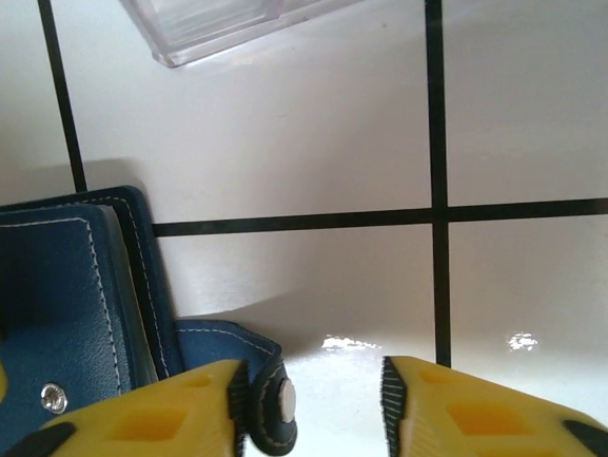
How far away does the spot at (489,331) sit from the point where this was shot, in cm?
10.8
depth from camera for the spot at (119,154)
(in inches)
4.6
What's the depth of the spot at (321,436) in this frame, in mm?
124
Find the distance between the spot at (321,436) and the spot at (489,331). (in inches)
2.3
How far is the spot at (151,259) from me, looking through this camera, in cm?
11.6
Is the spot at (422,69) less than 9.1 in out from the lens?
yes
